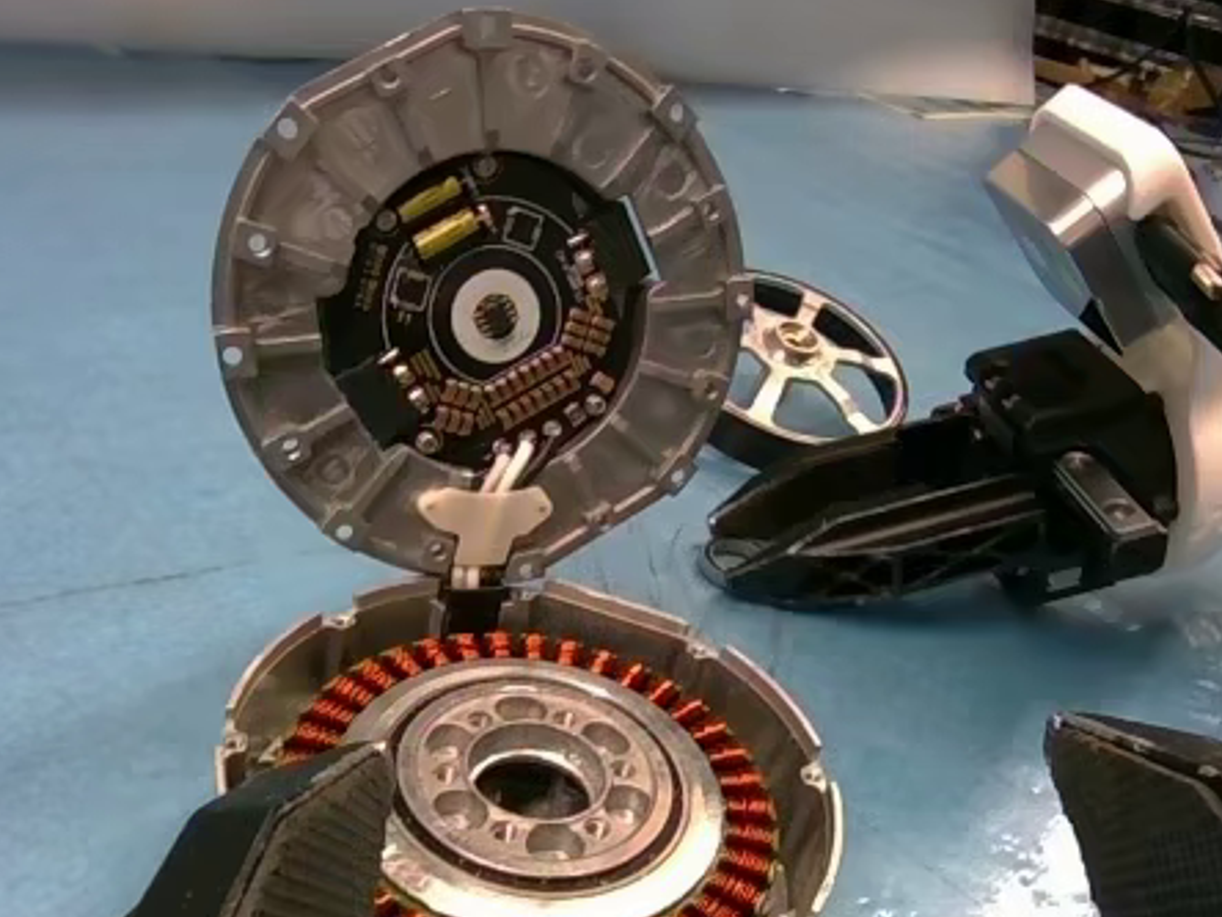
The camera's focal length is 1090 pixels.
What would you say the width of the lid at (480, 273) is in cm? Roughly 8.3 cm.
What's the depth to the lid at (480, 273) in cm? Roughly 16.9 cm.
